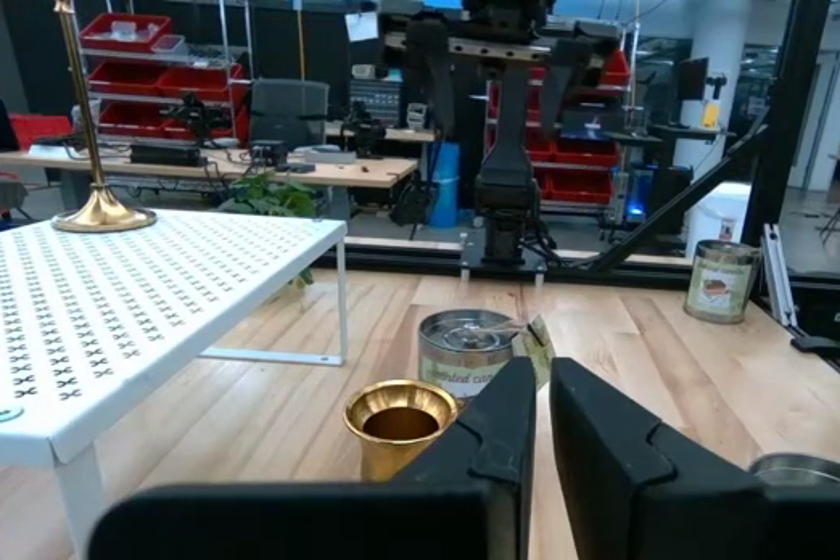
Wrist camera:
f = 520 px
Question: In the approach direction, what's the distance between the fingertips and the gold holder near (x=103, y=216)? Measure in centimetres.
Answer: 28.8 centimetres

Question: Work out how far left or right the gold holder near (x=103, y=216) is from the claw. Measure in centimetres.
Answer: Left: 30.7 centimetres

